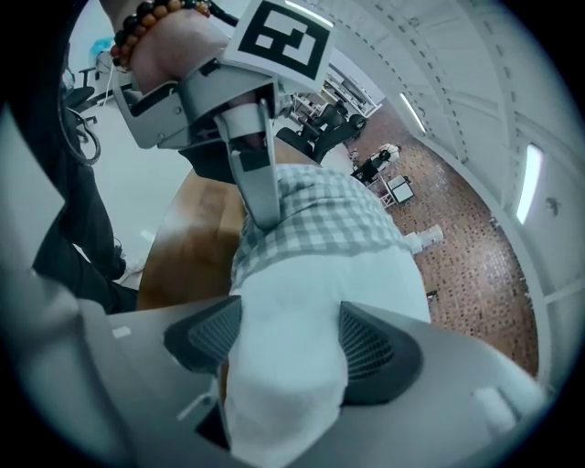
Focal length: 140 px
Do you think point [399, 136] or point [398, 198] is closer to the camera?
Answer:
Point [398, 198]
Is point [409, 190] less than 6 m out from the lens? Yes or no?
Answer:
Yes
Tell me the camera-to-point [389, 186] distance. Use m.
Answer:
3.15 m
